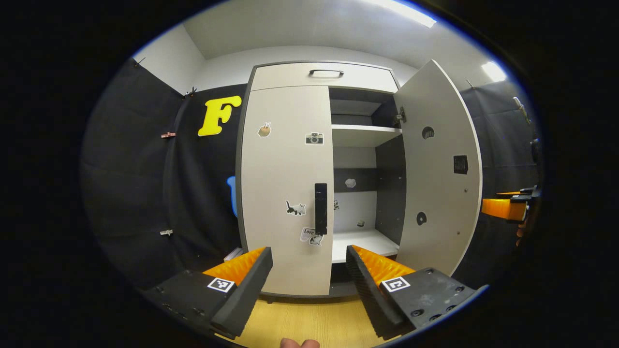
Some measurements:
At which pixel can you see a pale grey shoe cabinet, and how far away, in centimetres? (295, 75), 42cm
